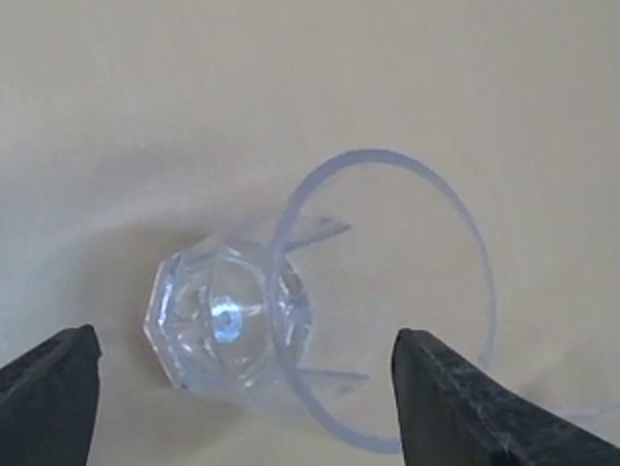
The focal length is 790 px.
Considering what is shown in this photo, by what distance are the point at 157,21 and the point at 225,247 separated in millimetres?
63

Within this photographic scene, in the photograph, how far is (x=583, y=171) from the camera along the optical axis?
1.054 feet

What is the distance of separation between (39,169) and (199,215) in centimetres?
4.4

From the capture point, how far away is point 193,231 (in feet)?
0.68

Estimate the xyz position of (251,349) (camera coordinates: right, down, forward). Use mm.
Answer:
(-16, 32, 211)

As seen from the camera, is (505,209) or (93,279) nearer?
(93,279)

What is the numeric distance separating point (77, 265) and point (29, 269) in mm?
12

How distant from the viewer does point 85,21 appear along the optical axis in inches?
7.71

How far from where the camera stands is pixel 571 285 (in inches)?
12.02

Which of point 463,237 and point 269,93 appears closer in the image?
point 269,93

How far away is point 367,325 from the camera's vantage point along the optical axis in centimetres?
23.8

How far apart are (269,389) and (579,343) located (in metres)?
0.14

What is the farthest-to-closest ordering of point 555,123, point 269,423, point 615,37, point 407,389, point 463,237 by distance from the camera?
point 615,37, point 555,123, point 463,237, point 269,423, point 407,389

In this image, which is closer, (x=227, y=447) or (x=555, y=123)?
(x=227, y=447)

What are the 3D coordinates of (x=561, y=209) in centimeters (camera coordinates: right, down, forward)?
(9.7, -0.9, 30.8)

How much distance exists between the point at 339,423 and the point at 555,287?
0.12m

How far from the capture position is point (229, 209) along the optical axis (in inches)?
8.43

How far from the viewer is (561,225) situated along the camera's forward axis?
0.31m

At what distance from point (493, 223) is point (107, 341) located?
15.1 cm

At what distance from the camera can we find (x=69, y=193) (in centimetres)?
18.7

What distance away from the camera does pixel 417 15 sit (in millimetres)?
273

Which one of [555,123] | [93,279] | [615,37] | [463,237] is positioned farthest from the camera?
[615,37]

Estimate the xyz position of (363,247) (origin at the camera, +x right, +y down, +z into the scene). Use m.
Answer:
(0.016, 0.004, 0.242)
